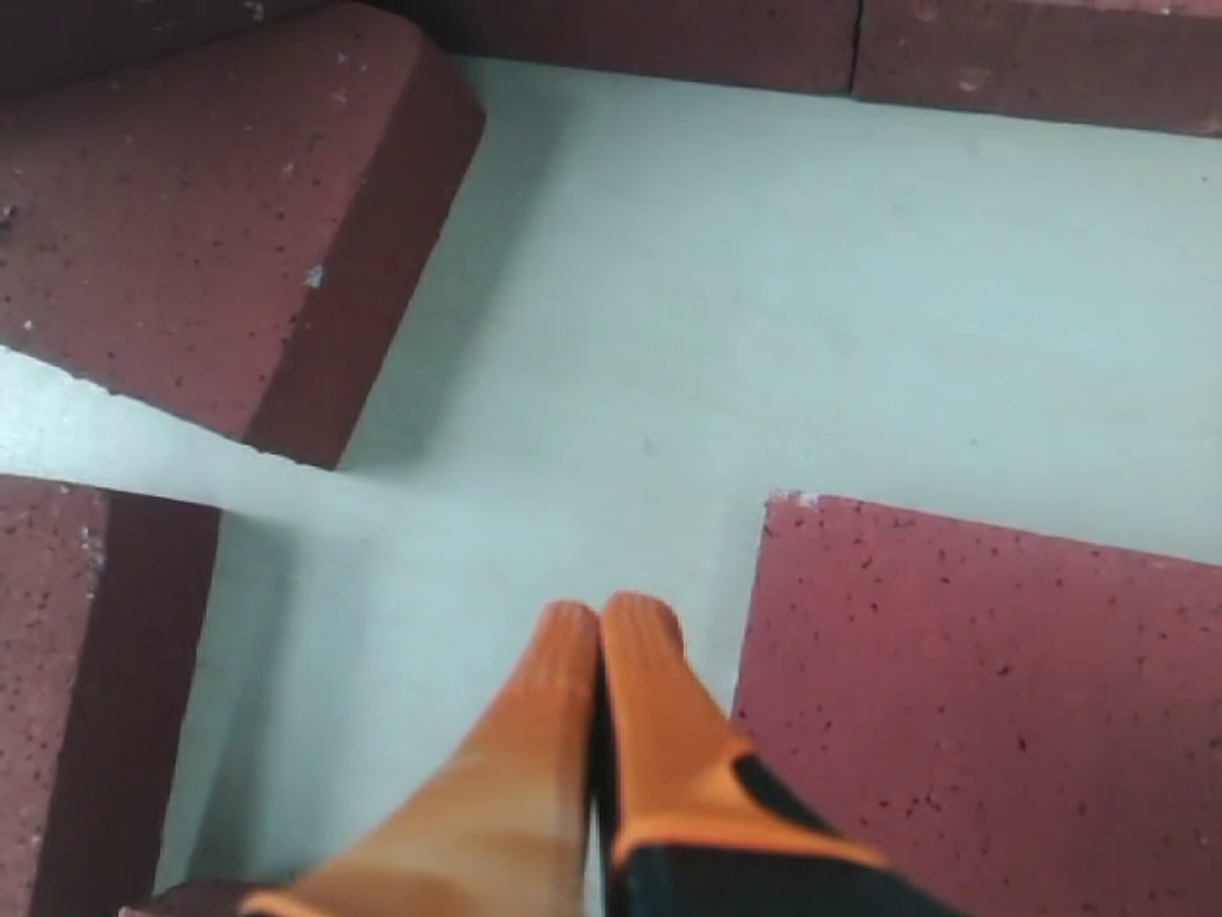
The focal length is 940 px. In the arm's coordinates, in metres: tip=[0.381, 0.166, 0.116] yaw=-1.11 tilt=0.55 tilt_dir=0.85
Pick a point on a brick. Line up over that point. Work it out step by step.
Brick: at (231, 205)
Where the gripper would land: (709, 614)
Offset right in the image ≈ -0.121 m
Offset up in the image ≈ 0.103 m
Image right, in the arm's axes = (cos(yaw), sin(yaw)) = (cos(-1.11), sin(-1.11)) = (0.445, -0.896)
Image up, in the arm's axes = (-sin(yaw), cos(yaw)) = (0.896, 0.445)
Move = offset right × image right + offset up × image up = -0.121 × (0.445, -0.896) + 0.103 × (0.896, 0.445) = (0.038, 0.154) m
Goal = tip + move = (0.381, 0.166) + (0.038, 0.154) = (0.419, 0.320) m
Length of the move = √(0.038² + 0.154²) = 0.159 m
Lined up before the move (within 0.02 m)? 0.159 ≥ 0.02, so no
